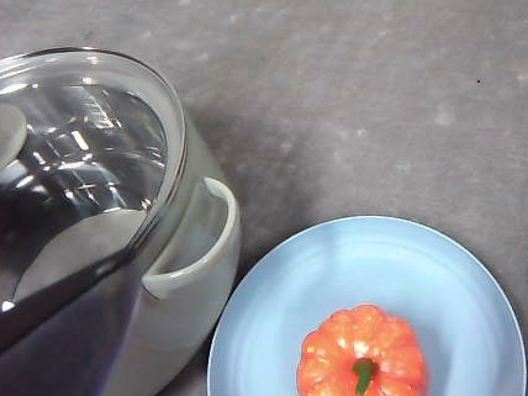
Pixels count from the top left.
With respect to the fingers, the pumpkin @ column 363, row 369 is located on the right.
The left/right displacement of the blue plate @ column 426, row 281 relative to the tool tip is 64 millimeters to the right.
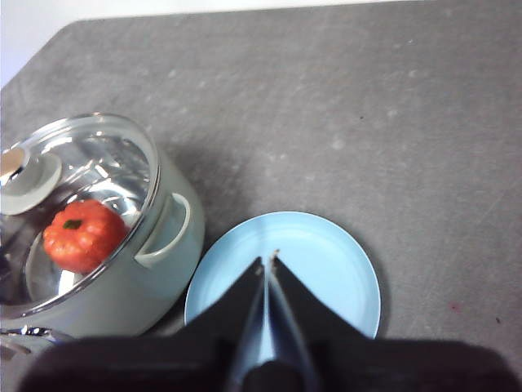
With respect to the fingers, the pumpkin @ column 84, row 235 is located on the left.
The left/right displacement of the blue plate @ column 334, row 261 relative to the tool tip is 74 millimeters to the right.
